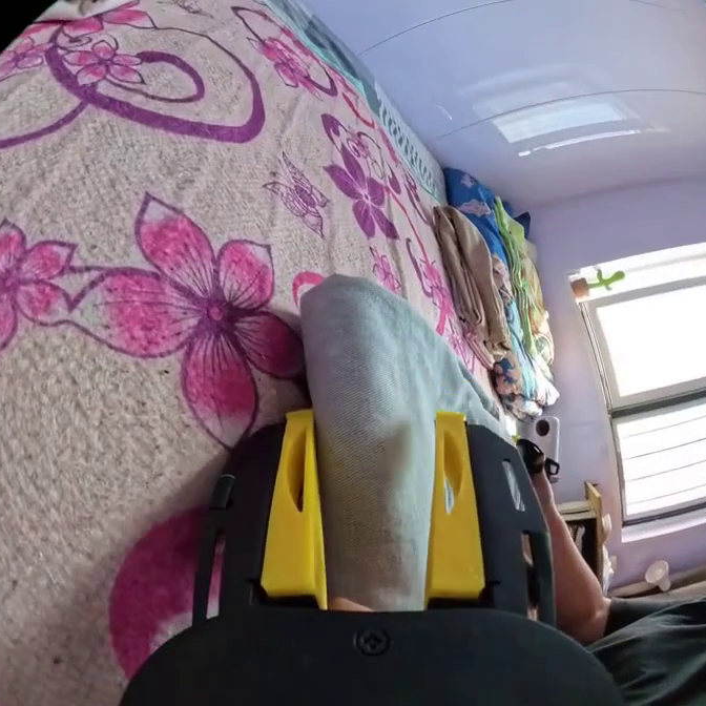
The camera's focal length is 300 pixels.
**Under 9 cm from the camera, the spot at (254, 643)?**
Yes

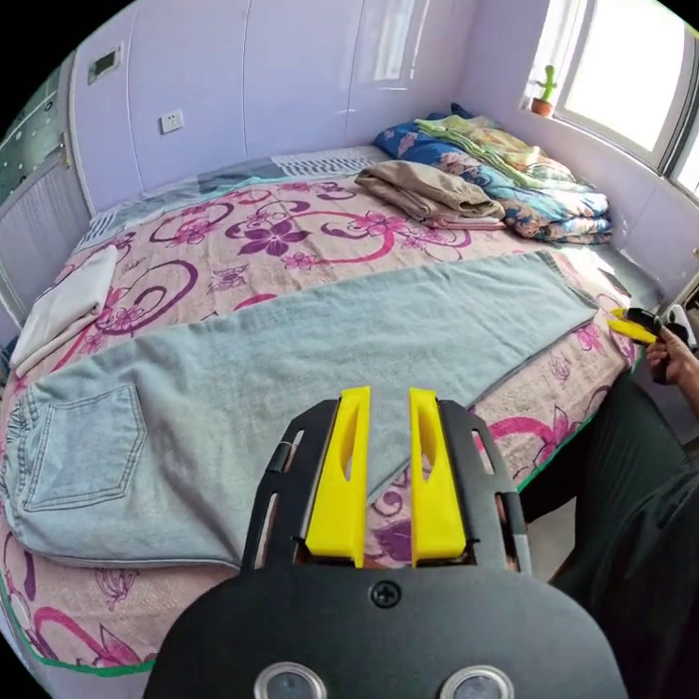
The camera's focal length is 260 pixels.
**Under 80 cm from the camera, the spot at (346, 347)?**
Yes

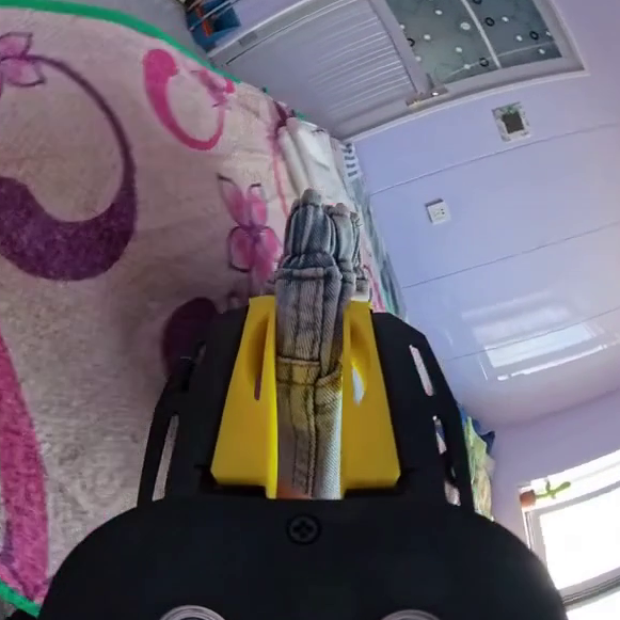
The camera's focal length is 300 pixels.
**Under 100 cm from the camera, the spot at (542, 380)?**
No

